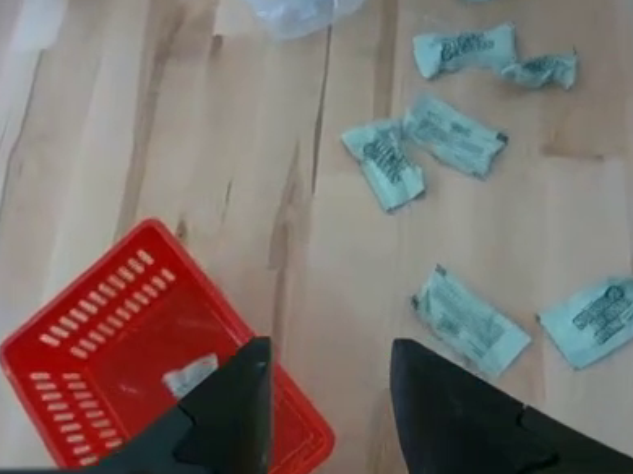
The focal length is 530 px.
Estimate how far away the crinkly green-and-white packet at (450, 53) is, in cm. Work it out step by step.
Actual size ~ 6.0 cm
Edges: (414, 58), (514, 45)
Size in the image = sqrt((514 - 414)**2 + (58 - 45)**2) = 101 px
Distance = focal length * actual size / size in the image = 530 * 6.0 / 101 = 31.5 cm
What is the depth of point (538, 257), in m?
0.287
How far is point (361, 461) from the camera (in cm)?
27.6
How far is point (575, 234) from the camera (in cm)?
28.6
